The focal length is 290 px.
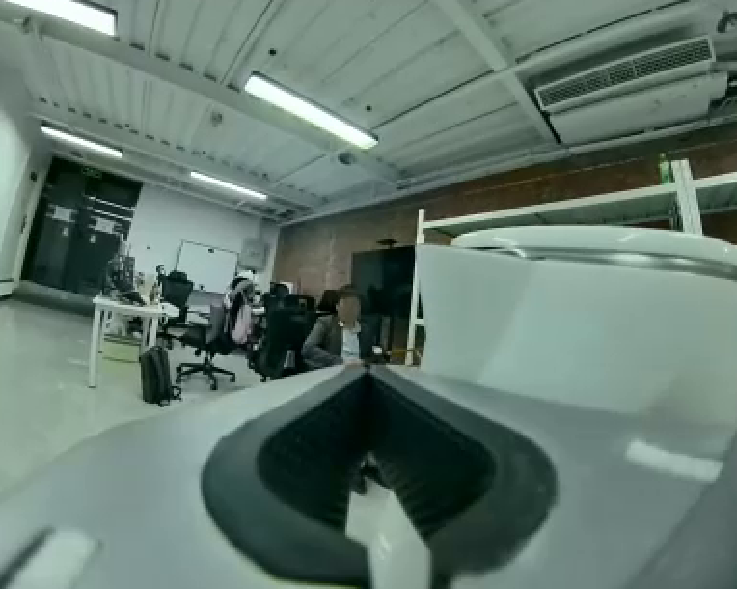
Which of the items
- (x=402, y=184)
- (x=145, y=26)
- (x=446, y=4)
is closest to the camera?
(x=446, y=4)

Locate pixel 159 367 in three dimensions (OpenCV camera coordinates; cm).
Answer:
(-168.6, 67.4, 213.8)

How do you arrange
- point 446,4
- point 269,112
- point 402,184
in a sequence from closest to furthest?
point 446,4, point 269,112, point 402,184

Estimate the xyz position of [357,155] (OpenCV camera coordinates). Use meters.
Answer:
(-0.126, -1.637, 3.176)

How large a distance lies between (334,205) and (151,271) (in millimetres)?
3361

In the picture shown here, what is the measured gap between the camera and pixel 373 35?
146.1cm

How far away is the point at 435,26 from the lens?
1.326 metres

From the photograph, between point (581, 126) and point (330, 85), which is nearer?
point (581, 126)

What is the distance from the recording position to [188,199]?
4.419 meters

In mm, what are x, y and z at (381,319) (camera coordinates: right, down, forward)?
(134, 271, 3167)

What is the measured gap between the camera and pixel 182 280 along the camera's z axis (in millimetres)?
4111

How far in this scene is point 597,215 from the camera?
5.569ft

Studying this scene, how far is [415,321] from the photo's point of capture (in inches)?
96.47

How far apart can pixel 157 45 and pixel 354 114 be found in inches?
74.86

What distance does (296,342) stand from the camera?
8.106 feet

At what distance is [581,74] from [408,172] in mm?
2565

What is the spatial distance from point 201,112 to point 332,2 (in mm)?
2146

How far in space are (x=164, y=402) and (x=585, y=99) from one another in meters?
3.959

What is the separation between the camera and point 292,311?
2405mm

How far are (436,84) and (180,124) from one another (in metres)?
3.081

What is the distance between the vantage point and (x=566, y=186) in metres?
2.120

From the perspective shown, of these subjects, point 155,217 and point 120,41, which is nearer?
point 120,41

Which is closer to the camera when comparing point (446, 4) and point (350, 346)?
point (446, 4)
